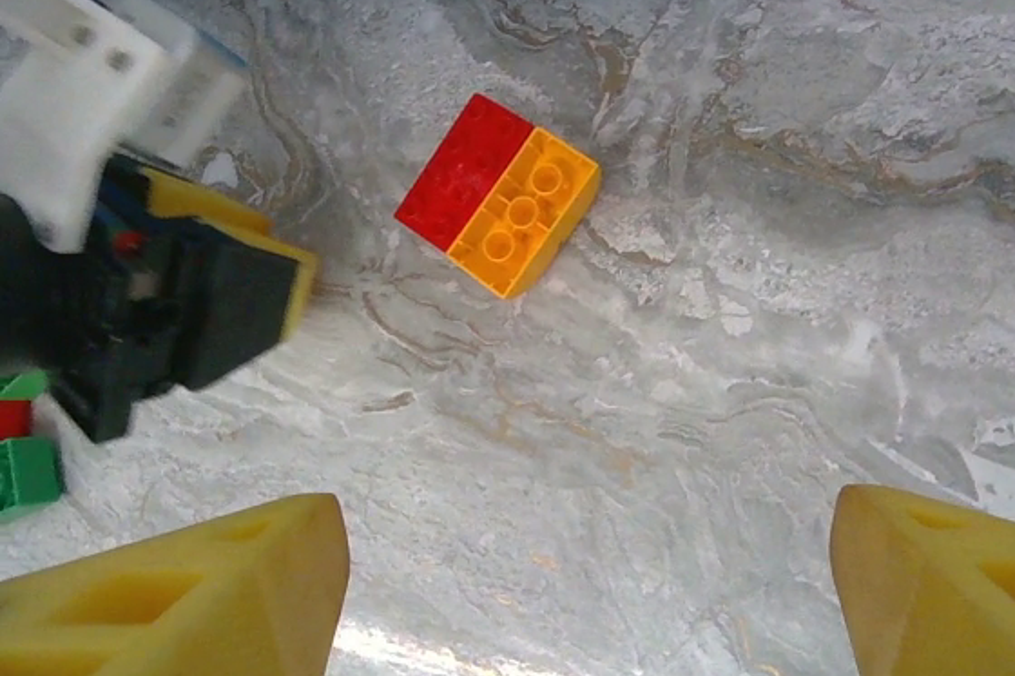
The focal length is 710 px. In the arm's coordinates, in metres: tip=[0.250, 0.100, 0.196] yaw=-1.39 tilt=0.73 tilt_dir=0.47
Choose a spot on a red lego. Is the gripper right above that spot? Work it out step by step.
Red lego: at (484, 138)
Where the gripper would land: (710, 466)
Offset right in the image ~ -0.082 m
Offset up in the image ~ 0.132 m
Image right, in the arm's axes = (cos(yaw), sin(yaw)) = (cos(-1.39), sin(-1.39)) = (0.180, -0.984)
Image up, in the arm's axes = (-sin(yaw), cos(yaw)) = (0.984, 0.180)
Move = offset right * image right + offset up * image up = -0.082 * (0.180, -0.984) + 0.132 * (0.984, 0.180) = (0.115, 0.104) m
Goal = tip + move = (0.250, 0.100) + (0.115, 0.104) = (0.365, 0.204) m
Length of the move = sqrt(0.115**2 + 0.104**2) = 0.155 m
Lined up (within 0.02 m)? 0.155 >= 0.02, so no
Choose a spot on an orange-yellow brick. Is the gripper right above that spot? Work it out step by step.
Orange-yellow brick: at (546, 191)
Where the gripper would land: (710, 466)
Offset right in the image ~ -0.056 m
Offset up in the image ~ 0.107 m
Image right, in the arm's axes = (cos(yaw), sin(yaw)) = (cos(-1.39), sin(-1.39)) = (0.180, -0.984)
Image up, in the arm's axes = (-sin(yaw), cos(yaw)) = (0.984, 0.180)
Move = offset right * image right + offset up * image up = -0.056 * (0.180, -0.984) + 0.107 * (0.984, 0.180) = (0.095, 0.074) m
Goal = tip + move = (0.250, 0.100) + (0.095, 0.074) = (0.345, 0.174) m
Length of the move = sqrt(0.095**2 + 0.074**2) = 0.120 m
Lined up (within 0.02 m)? 0.120 >= 0.02, so no
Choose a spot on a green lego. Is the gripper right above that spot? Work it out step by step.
Green lego: at (29, 473)
Where the gripper would land: (710, 466)
Offset right in the image ~ -0.305 m
Offset up in the image ~ 0.000 m
Image right, in the arm's axes = (cos(yaw), sin(yaw)) = (cos(-1.39), sin(-1.39)) = (0.180, -0.984)
Image up, in the arm's axes = (-sin(yaw), cos(yaw)) = (0.984, 0.180)
Move = offset right * image right + offset up * image up = -0.305 * (0.180, -0.984) + 0.000 * (0.984, 0.180) = (-0.055, 0.300) m
Goal = tip + move = (0.250, 0.100) + (-0.055, 0.300) = (0.195, 0.400) m
Length of the move = sqrt((-0.055)**2 + 0.300**2) = 0.305 m
Lined up (within 0.02 m)? 0.305 >= 0.02, so no
